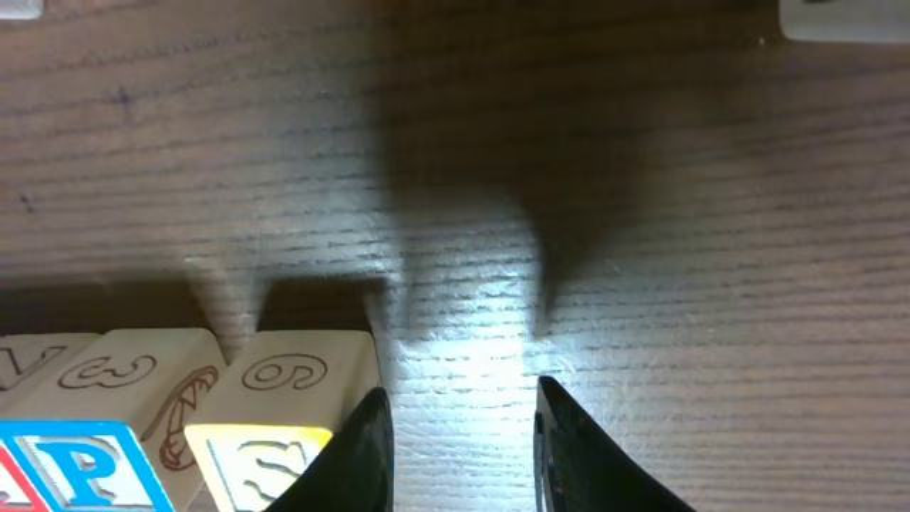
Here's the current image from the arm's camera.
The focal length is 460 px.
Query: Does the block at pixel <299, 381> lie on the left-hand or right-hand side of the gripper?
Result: left
